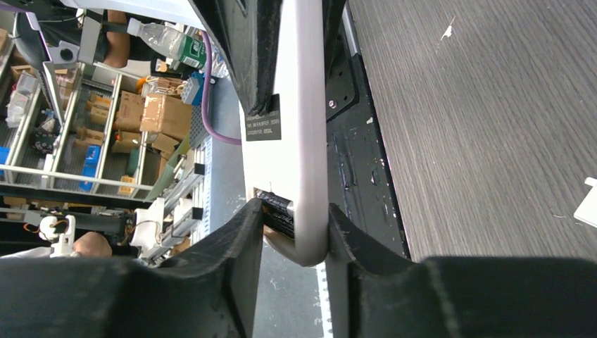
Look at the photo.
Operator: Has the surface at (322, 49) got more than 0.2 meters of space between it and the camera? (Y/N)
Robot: N
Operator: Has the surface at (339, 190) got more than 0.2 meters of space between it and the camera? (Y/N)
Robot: Y
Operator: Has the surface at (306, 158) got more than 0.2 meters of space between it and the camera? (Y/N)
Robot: N
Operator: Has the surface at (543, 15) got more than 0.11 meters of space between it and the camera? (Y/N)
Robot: Y
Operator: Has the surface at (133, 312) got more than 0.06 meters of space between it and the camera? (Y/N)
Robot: N
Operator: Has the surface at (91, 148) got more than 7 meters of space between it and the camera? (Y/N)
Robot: N
